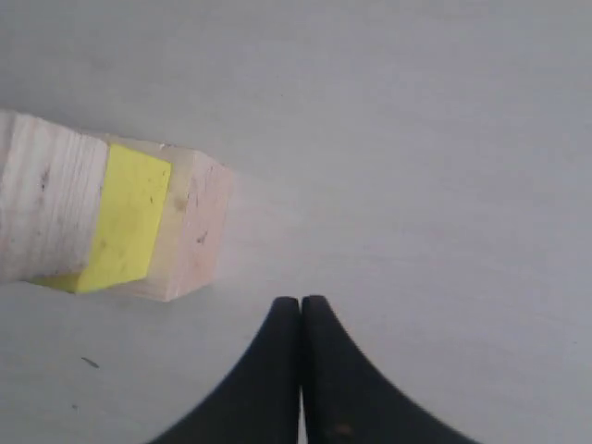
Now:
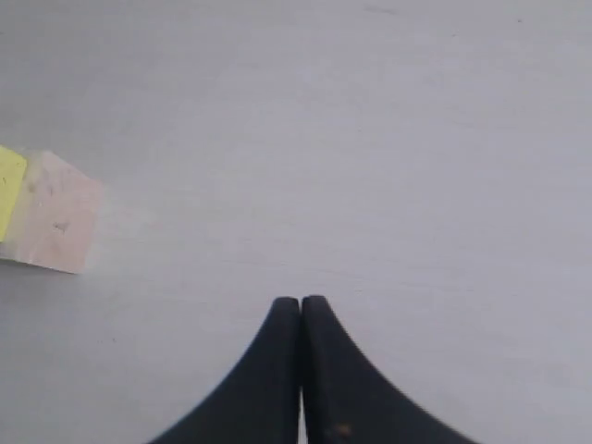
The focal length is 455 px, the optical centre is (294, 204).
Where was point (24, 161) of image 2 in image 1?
[169, 167]
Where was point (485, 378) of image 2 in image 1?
out of view
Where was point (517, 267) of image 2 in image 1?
out of view
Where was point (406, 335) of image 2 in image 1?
out of view
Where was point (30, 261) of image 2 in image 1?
[176, 294]
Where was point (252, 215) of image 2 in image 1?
[428, 225]
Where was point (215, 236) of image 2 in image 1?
[378, 248]
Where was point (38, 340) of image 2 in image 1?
[164, 356]
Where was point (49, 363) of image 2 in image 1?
[179, 383]
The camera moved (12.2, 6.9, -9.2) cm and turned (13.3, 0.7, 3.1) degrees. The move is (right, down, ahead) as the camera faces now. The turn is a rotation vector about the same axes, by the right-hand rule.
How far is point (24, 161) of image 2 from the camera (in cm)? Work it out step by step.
In image 1: (169, 167)
Lens distortion: small
Corrected for the turn = (169, 167) rotated by (-13.3, -0.7, -3.1) degrees = (163, 280)
Shift in x = 163 - 24 = 139 px
Pixels from centre = 163 - 294 = -131 px
Depth = (focal length * move right - pixels from centre * move ahead) / shift = (455 * 12.2 - (-131) * (-9.2)) / 139 = (5551 - 1205.2) / 139 = 4345.8 / 139 = 31.3 cm
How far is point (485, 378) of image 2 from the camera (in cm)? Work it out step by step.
In image 1: out of view, so can't triangulate
Depth ≈ 33.1 cm
